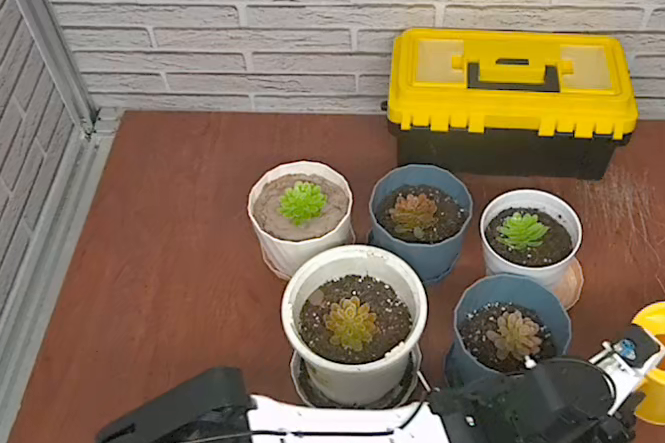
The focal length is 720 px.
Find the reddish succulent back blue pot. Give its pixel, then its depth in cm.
(413, 213), 96.4 cm
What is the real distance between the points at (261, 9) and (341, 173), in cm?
30.8
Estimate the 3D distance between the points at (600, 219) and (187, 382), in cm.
76.2
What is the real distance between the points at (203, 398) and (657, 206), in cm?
82.9
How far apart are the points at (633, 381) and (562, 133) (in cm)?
44.8
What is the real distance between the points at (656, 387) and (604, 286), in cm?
30.9
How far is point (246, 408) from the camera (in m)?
0.477
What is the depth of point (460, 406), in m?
0.608
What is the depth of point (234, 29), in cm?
113.7
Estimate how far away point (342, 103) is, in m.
1.248
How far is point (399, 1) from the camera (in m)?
1.096
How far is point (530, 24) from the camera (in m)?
1.126
